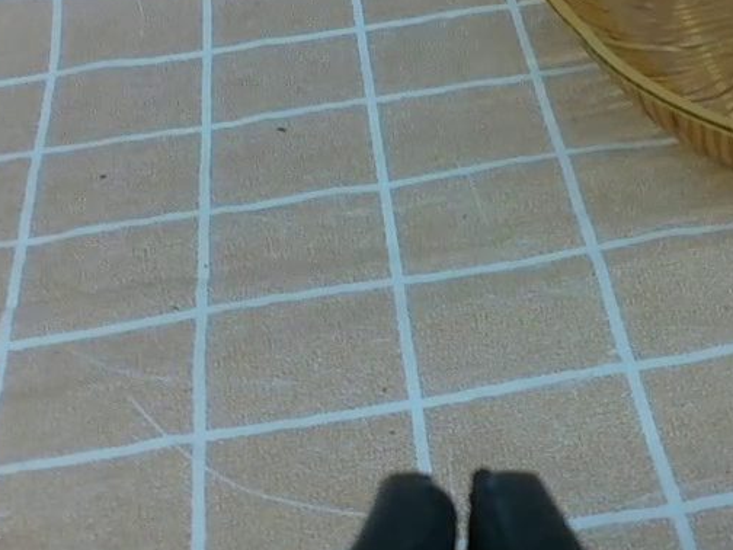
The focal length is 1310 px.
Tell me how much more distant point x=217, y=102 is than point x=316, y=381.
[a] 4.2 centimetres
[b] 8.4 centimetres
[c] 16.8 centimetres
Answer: b
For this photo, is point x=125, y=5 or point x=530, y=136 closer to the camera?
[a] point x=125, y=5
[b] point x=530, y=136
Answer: b
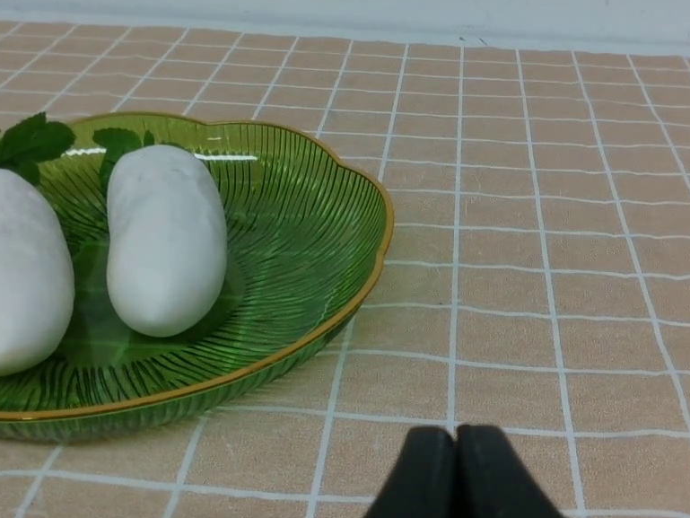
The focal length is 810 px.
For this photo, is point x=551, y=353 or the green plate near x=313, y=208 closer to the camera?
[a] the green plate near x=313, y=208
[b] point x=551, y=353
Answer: b
